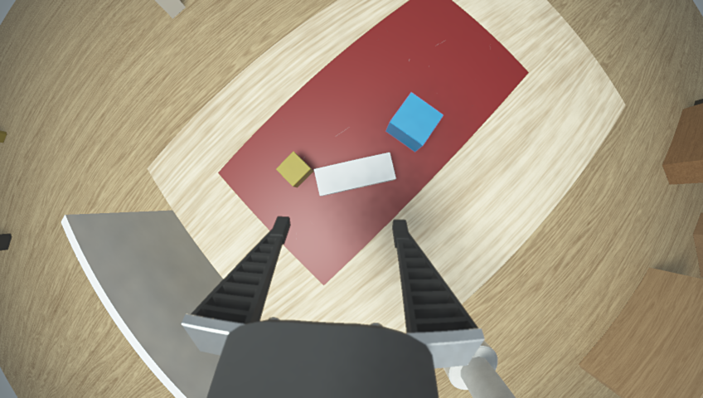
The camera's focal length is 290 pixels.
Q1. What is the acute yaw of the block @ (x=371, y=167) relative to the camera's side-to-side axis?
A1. 13°

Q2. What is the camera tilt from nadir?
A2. 1°

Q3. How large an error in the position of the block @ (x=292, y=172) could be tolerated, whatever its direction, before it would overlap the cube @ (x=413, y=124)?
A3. 0.121 meters

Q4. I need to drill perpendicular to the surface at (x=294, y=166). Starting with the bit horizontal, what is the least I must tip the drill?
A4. 90°

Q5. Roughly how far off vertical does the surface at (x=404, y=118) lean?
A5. 90°

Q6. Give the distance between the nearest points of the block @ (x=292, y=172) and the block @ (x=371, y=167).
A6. 0.004 meters

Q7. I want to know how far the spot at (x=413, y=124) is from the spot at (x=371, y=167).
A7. 0.080 meters

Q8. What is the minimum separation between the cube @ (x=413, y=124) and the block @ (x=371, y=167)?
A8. 0.029 meters

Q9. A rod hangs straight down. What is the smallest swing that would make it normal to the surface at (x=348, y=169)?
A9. 0°

